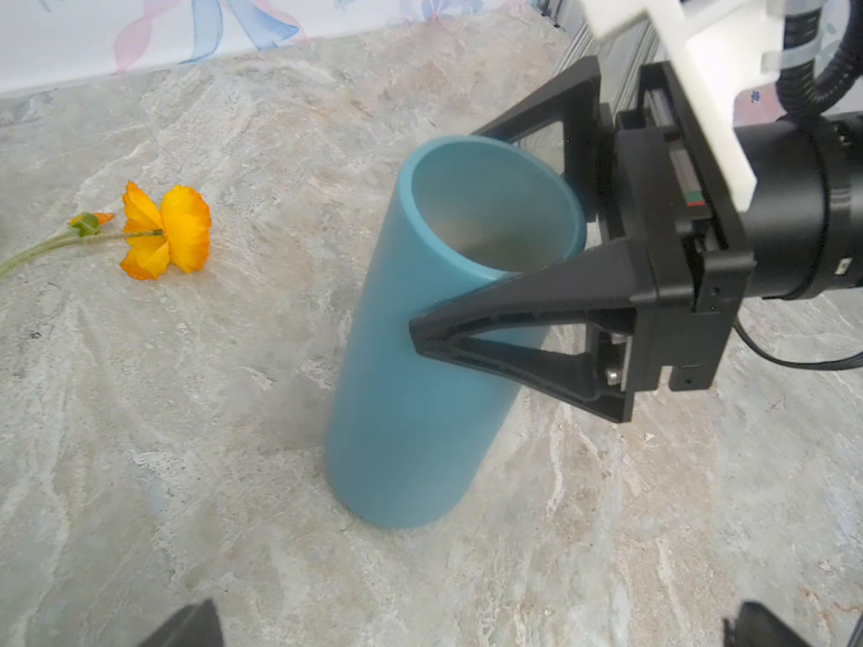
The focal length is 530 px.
- Horizontal alignment with the blue vase near <434, 412> requires moving which way, left or right? Tell me briefly.
- To center on the blue vase near <434, 412>, the arm must translate left.
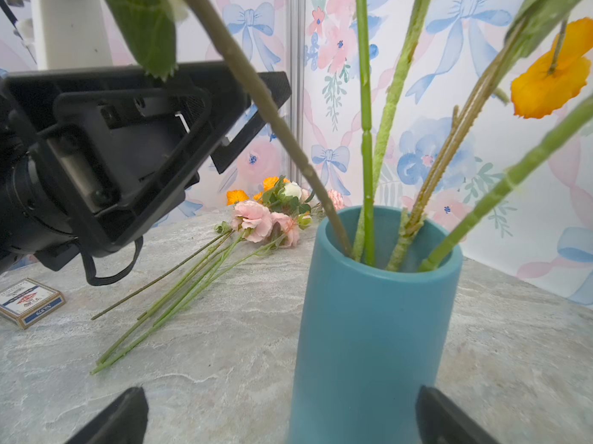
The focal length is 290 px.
- Horizontal alignment with the blue vase requires moving which way, left or right? Tell me briefly.
- To center on the blue vase, the arm must translate right.
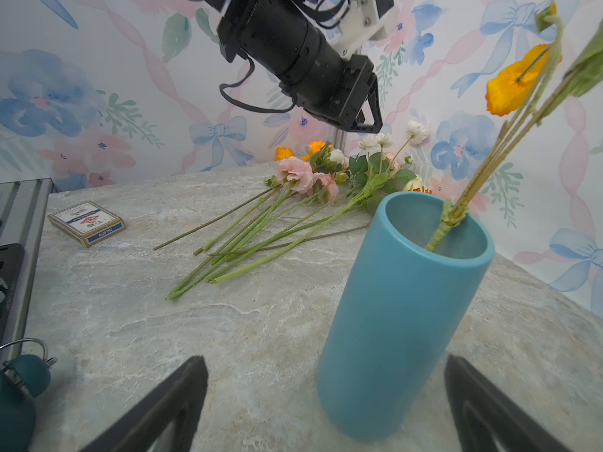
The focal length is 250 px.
- Horizontal alignment with the blue vase requires moving which way, left or right? Tell me briefly.
- To center on the blue vase, the arm must translate right.
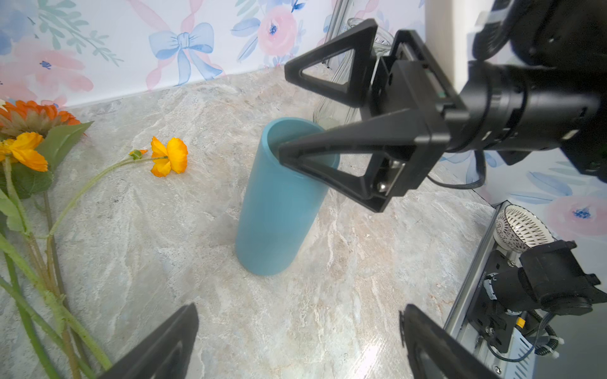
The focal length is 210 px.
- Horizontal alignment with the blue vase requires moving which way, left or right? Tell me briefly.
- To center on the blue vase, the arm must translate left.
